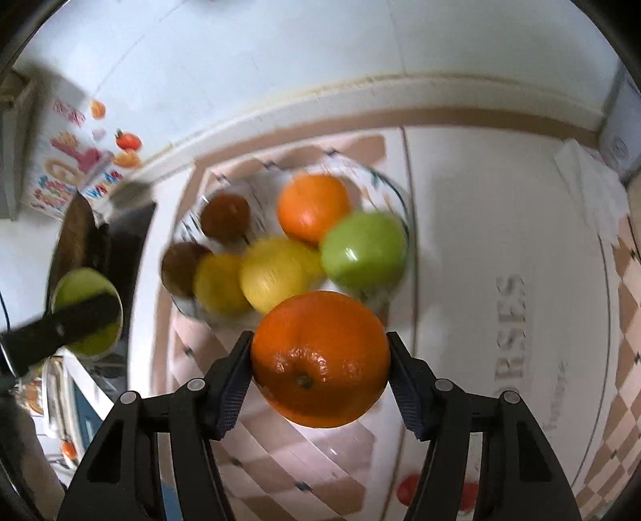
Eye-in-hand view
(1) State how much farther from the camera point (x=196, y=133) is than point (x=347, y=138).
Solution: About 53 mm
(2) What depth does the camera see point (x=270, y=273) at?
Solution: About 156 mm
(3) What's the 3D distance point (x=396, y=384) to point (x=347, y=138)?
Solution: About 250 mm
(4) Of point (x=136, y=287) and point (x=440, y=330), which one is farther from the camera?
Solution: Point (x=136, y=287)
